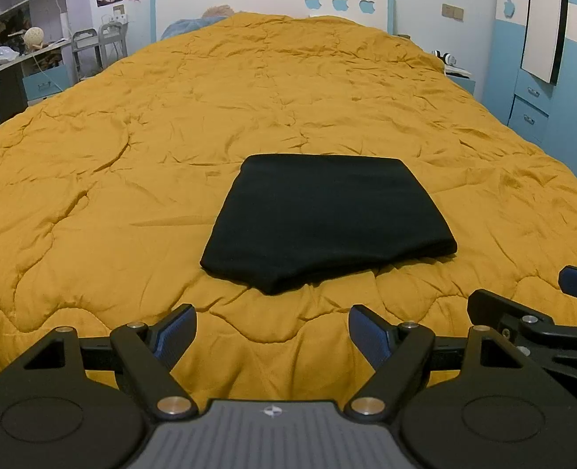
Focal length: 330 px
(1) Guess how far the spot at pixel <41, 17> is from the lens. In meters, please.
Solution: 1.488 m
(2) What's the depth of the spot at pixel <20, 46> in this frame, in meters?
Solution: 1.459 m
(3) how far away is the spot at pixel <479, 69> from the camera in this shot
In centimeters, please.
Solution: 193.3 cm
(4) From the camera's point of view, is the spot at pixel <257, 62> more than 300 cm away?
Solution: no
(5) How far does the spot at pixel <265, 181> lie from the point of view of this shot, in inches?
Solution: 15.5 in
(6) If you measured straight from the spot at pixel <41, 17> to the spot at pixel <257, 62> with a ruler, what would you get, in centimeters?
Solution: 191.9 cm
